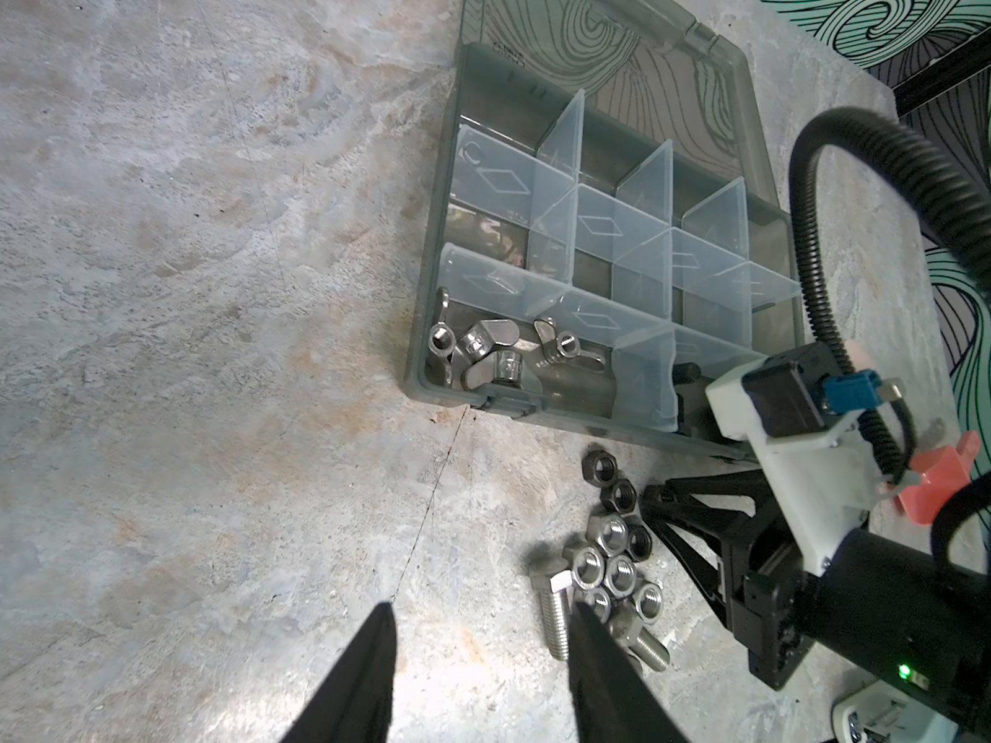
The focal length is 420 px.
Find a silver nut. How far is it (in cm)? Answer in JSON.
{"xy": [583, 555], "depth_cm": 26.3}
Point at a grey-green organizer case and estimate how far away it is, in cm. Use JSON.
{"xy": [661, 75], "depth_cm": 38.6}
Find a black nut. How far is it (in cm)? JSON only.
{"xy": [599, 465], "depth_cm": 28.5}
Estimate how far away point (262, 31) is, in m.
0.244
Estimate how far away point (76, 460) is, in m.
0.179
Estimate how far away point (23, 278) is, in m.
0.183
